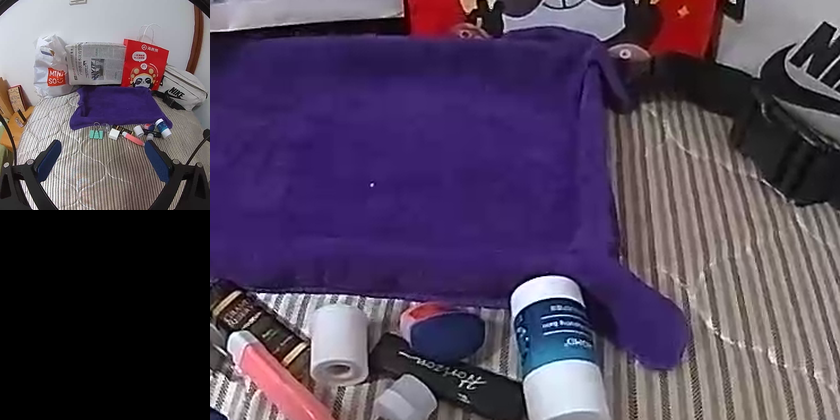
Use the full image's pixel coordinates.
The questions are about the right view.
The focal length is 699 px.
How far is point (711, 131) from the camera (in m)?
0.482
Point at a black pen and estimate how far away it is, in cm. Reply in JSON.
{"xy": [464, 380], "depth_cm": 32.3}
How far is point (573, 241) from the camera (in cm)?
37.6
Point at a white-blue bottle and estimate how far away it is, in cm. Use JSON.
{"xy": [559, 361], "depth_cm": 30.4}
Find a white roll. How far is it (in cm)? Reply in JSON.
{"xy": [339, 344], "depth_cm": 31.8}
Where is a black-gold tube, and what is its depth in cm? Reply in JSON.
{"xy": [254, 322], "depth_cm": 34.3}
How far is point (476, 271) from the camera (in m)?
0.346
